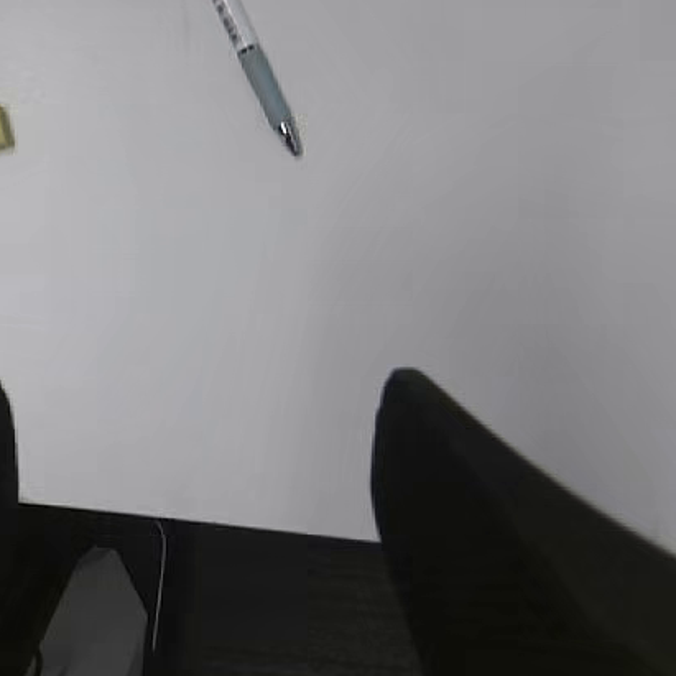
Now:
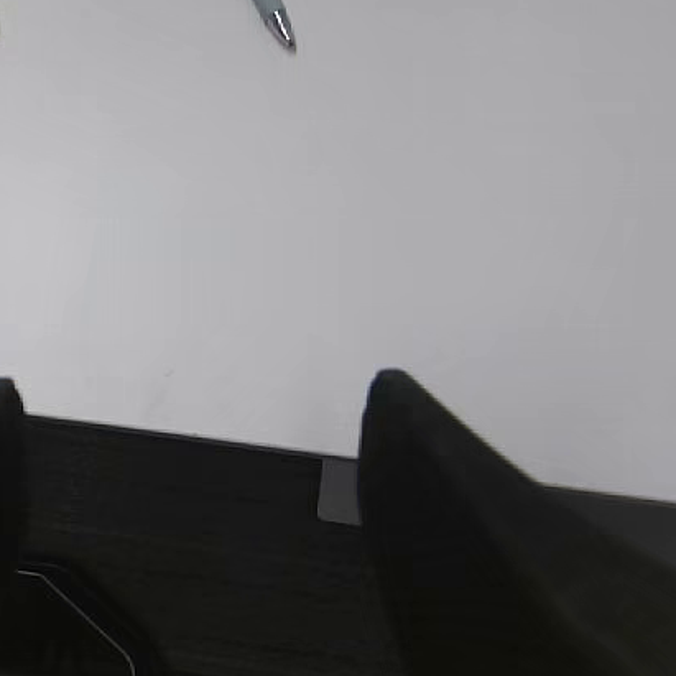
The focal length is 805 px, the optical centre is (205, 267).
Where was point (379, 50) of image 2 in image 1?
[382, 152]
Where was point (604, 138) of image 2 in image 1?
[590, 242]
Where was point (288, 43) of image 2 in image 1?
[295, 152]
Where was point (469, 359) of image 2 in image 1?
hidden
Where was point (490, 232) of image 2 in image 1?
[476, 339]
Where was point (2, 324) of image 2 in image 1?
[46, 435]
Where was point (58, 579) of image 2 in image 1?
hidden
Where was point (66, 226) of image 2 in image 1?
[94, 342]
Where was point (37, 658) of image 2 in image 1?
hidden
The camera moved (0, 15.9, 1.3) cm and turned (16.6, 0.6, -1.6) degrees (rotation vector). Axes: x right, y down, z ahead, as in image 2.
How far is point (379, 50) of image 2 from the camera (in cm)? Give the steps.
Same point in image 1: (382, 152)
Lens distortion: small
With the camera's turn undone = (382, 152) rotated by (-16.6, -0.6, 1.6) degrees = (373, 392)
Parallax in y = 392 - 50 = 342 px
Pixels from centre = 392 - 267 = 125 px
Depth = (focal length × move down - pixels from centre × move ahead) / parallax = (805 × 15.9 - 125 × 1.3) / 342 = (12799.5 - 162.5) / 342 = 12637 / 342 = 37.0 cm
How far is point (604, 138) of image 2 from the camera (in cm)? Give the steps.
Same point in image 1: (590, 242)
Lens distortion: small
With the camera's turn undone = (590, 242) rotated by (-16.6, -0.6, 1.6) degrees = (590, 491)
Parallax in y = 491 - 138 = 353 px
Pixels from centre = 491 - 267 = 224 px
Depth = (focal length × move down - pixels from centre × move ahead) / parallax = (805 × 15.9 - 224 × 1.3) / 353 = (12799.5 - 291.2) / 353 = 12508.3 / 353 = 35.4 cm
